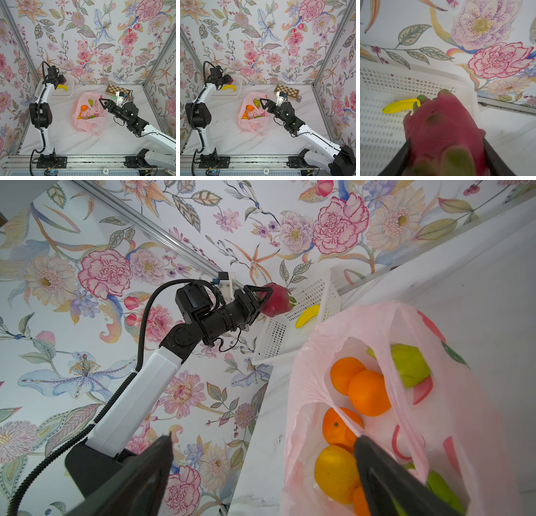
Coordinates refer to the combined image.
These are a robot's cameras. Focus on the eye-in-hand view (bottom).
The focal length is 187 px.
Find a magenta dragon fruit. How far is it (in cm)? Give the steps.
Location: (277, 301)
Edge pixels: (277, 314), (279, 286)
Span in pixels = √((279 − 277)² + (314 − 286)²) = 28 px
Actual span ≈ 7.5 cm
Distance from the camera = focal length × actual span / span in pixels = 187 × 7.5 / 28 = 50.1 cm
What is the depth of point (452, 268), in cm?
35.0
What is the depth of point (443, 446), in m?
0.259
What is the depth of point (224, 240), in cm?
67.0
